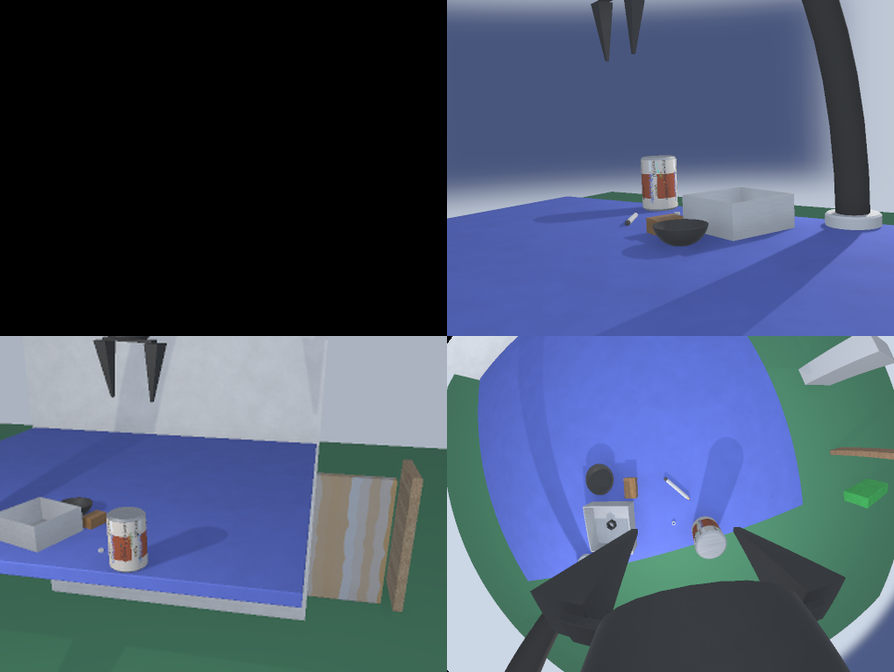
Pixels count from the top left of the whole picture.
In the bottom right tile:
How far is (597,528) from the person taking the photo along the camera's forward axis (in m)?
0.494

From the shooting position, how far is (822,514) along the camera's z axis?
4.135ft

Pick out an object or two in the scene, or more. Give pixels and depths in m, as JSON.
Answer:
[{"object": "bin", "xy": [601, 519], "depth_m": 0.487}, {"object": "pen", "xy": [677, 488], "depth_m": 0.451}, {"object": "bowl", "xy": [599, 479], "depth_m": 0.458}, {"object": "can", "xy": [708, 538], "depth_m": 0.372}, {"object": "block", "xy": [630, 488], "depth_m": 0.438}]

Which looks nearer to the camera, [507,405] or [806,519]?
[507,405]

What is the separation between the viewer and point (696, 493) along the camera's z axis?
1.511 ft

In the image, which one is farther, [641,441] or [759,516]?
[759,516]

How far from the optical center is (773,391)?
37.8cm

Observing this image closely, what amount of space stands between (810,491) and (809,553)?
66.8 centimetres

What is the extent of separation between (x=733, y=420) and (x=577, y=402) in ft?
1.489

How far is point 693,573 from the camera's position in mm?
1436

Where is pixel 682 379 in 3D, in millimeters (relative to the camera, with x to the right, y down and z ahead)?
(30, -339, 388)

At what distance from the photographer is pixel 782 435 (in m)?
0.409

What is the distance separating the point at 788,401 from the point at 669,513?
1453 millimetres

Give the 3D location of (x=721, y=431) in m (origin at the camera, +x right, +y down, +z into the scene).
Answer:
(0.133, -0.191, 0.419)

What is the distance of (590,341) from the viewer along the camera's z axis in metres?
0.353

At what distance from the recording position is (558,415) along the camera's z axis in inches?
16.47

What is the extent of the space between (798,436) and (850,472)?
0.904m
